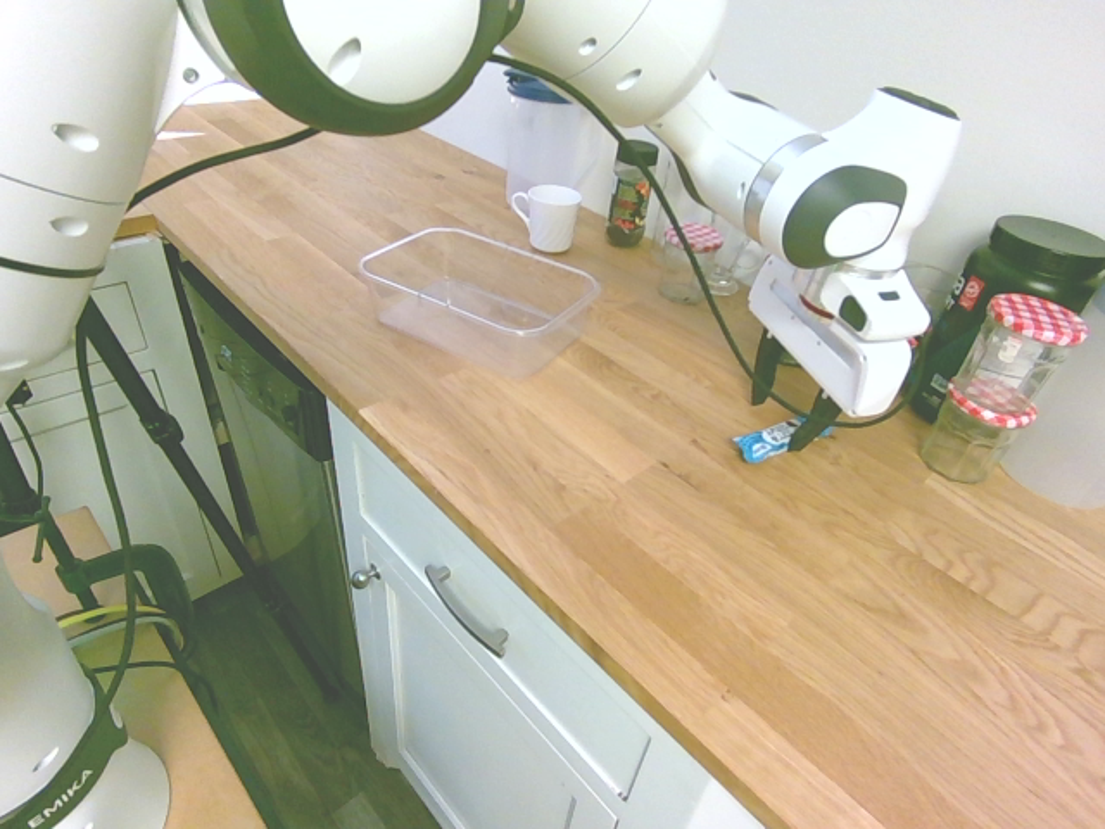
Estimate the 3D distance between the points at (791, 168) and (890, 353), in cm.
18.8
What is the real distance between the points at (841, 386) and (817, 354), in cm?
4.2
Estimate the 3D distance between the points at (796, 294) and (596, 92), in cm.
38.6
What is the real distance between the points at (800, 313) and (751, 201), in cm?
18.1
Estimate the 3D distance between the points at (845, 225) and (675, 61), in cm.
22.0
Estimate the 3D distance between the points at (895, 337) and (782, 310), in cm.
13.9
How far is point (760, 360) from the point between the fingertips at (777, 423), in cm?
7.3
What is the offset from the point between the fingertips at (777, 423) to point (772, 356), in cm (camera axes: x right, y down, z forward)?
-1.1, -7.3, -1.6
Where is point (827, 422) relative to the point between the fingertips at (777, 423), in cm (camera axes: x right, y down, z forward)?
2.5, -0.3, -7.4
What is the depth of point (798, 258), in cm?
51.4
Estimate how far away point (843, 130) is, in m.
0.503
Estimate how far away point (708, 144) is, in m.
0.547
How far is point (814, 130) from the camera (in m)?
0.518
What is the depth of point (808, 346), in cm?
65.6
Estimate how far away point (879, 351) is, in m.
0.573
